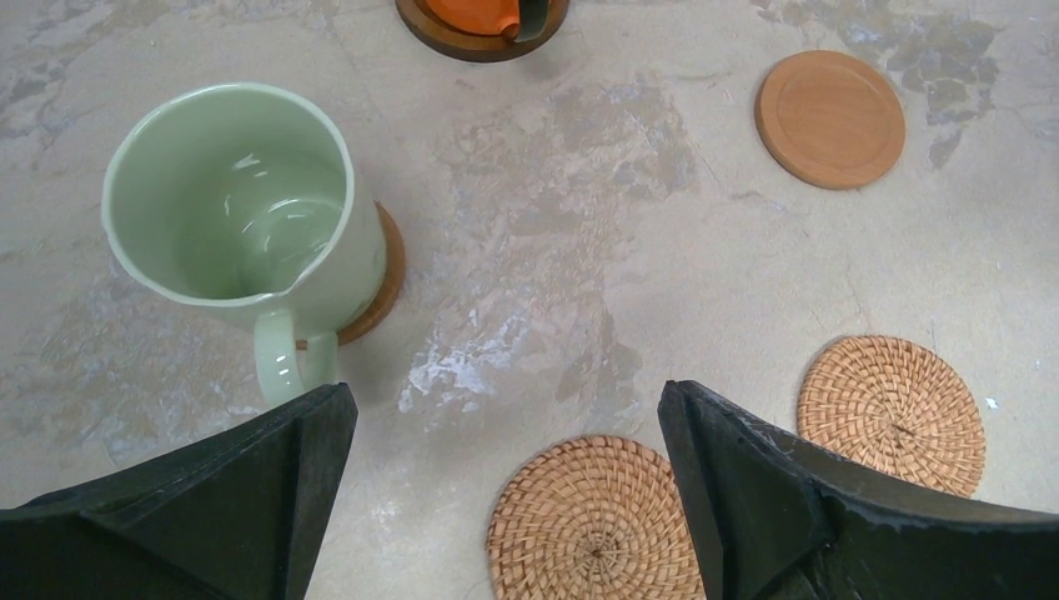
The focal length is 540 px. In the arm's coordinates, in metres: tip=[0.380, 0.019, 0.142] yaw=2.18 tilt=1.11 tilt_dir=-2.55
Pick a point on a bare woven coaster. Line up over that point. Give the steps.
Bare woven coaster: pixel (888, 411)
Spot straight below the gripper: (512, 425)
Error right in the picture ≈ 0.196 m
Error up in the picture ≈ 0.007 m
Picture right, in the arm's axes = (cos(yaw), sin(yaw)) = (cos(2.18), sin(2.18)) = (-0.572, 0.820)
Picture up, in the arm's axes = (-sin(yaw), cos(yaw)) = (-0.820, -0.572)
Move = error right · picture right + error up · picture up = 0.196 · (-0.572, 0.820) + 0.007 · (-0.820, -0.572) = (-0.118, 0.157) m
Goal = tip + move = (0.380, 0.019) + (-0.118, 0.157) = (0.262, 0.176) m
Distance to move = √((-0.118)² + 0.157²) = 0.196 m
Lined up already (within 0.02 m)? 0.196 ≥ 0.02, so no
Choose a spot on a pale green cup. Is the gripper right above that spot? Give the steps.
Pale green cup: pixel (240, 215)
Spot straight below the gripper: (512, 425)
Error right in the picture ≈ -0.129 m
Error up in the picture ≈ 0.094 m
Picture right, in the arm's axes = (cos(yaw), sin(yaw)) = (cos(2.18), sin(2.18)) = (-0.572, 0.820)
Picture up, in the arm's axes = (-sin(yaw), cos(yaw)) = (-0.820, -0.572)
Move = error right · picture right + error up · picture up = -0.129 · (-0.572, 0.820) + 0.094 · (-0.820, -0.572) = (-0.003, -0.160) m
Goal = tip + move = (0.380, 0.019) + (-0.003, -0.160) = (0.377, -0.141) m
Distance to move = √((-0.003)² + (-0.160)²) = 0.160 m
Lined up (within 0.02 m)? 0.160 ≥ 0.02, so no
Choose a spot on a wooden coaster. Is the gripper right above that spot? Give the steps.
Wooden coaster: pixel (828, 115)
Spot straight below the gripper: (512, 425)
Error right in the picture ≈ 0.186 m
Error up in the picture ≈ 0.180 m
Picture right, in the arm's axes = (cos(yaw), sin(yaw)) = (cos(2.18), sin(2.18)) = (-0.572, 0.820)
Picture up, in the arm's axes = (-sin(yaw), cos(yaw)) = (-0.820, -0.572)
Move = error right · picture right + error up · picture up = 0.186 · (-0.572, 0.820) + 0.180 · (-0.820, -0.572) = (-0.254, 0.050) m
Goal = tip + move = (0.380, 0.019) + (-0.254, 0.050) = (0.126, 0.069) m
Distance to move = √((-0.254)² + 0.050²) = 0.259 m
Lined up (within 0.02 m)? 0.259 ≥ 0.02, so no
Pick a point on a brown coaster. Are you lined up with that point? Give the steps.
Brown coaster: pixel (476, 49)
Spot straight below the gripper: (512, 425)
Error right in the picture ≈ -0.023 m
Error up in the picture ≈ 0.210 m
Picture right, in the arm's axes = (cos(yaw), sin(yaw)) = (cos(2.18), sin(2.18)) = (-0.572, 0.820)
Picture up, in the arm's axes = (-sin(yaw), cos(yaw)) = (-0.820, -0.572)
Move = error right · picture right + error up · picture up = -0.023 · (-0.572, 0.820) + 0.210 · (-0.820, -0.572) = (-0.159, -0.139) m
Goal = tip + move = (0.380, 0.019) + (-0.159, -0.139) = (0.221, -0.120) m
Distance to move = √((-0.159)² + (-0.139)²) = 0.211 m
Lined up (within 0.02 m)? 0.211 ≥ 0.02, so no
